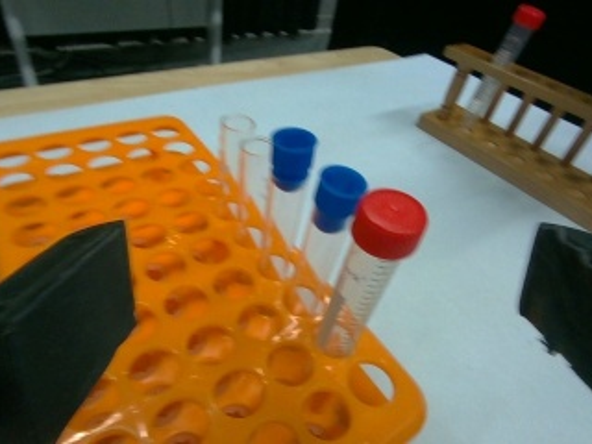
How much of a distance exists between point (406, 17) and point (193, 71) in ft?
3.292

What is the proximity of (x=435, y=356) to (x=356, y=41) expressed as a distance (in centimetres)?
145.4

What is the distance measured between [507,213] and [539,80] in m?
0.119

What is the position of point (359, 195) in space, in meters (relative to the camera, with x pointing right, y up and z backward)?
(0.020, 0.008, -0.128)

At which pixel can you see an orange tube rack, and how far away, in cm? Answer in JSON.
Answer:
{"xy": [176, 278], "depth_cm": 17.7}

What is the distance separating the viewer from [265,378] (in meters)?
0.148

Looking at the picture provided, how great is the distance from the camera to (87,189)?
21.3 centimetres

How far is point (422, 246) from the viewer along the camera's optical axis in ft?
0.957

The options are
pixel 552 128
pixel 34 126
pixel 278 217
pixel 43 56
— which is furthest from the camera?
pixel 43 56

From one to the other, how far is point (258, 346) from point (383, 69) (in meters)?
0.498

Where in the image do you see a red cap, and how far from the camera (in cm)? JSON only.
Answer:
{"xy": [391, 222], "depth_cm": 11.2}

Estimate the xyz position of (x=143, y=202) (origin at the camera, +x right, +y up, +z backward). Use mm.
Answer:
(-81, 10, -212)

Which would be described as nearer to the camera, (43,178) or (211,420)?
(211,420)

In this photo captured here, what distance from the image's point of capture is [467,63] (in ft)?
1.229

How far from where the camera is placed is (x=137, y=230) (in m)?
0.197

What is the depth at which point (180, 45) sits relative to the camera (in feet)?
6.973

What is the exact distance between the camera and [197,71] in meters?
0.505

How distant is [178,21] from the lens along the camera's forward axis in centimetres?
169.8
